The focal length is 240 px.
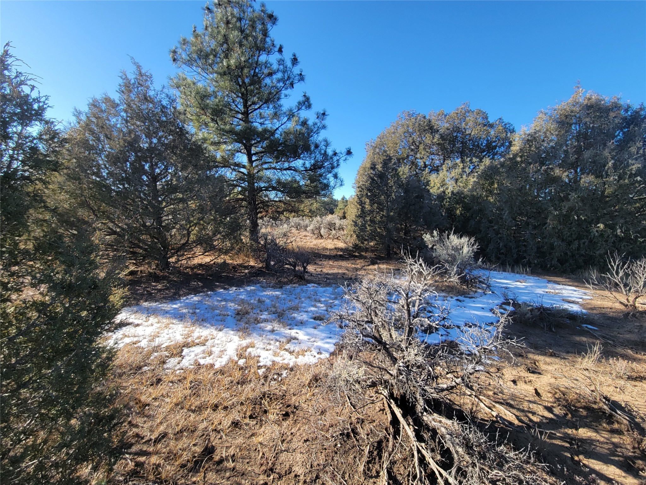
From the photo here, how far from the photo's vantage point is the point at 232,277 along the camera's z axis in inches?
293

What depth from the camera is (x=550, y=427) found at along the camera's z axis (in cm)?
227

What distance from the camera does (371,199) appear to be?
394 inches

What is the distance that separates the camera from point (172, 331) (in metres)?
4.02

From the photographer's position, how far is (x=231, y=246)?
23.8 ft

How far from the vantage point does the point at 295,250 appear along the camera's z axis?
9562mm

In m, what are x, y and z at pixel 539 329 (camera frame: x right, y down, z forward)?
(4.06, 1.63, 4.41)

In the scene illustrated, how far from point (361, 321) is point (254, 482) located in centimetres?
146

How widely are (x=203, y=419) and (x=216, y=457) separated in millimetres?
462

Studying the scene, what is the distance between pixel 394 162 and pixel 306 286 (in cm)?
709

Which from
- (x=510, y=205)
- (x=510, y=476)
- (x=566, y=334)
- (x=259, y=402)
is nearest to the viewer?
(x=510, y=476)

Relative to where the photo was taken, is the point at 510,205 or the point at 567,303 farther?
the point at 510,205

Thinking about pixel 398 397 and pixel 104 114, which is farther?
pixel 104 114

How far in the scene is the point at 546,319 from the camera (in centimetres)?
453

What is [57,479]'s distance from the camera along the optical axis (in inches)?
57.6

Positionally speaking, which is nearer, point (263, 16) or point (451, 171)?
point (263, 16)

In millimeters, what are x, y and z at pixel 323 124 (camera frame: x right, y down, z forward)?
(29, -4313, 8609)

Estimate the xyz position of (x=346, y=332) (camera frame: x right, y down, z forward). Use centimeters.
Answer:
(23, 89, 232)

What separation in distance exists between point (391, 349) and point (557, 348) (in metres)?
3.44

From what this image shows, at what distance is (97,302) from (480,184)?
44.7ft

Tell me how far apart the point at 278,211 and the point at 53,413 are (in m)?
8.26

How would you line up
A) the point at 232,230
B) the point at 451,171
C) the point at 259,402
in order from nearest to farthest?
the point at 259,402 < the point at 232,230 < the point at 451,171

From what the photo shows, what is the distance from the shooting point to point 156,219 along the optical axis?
6.04m
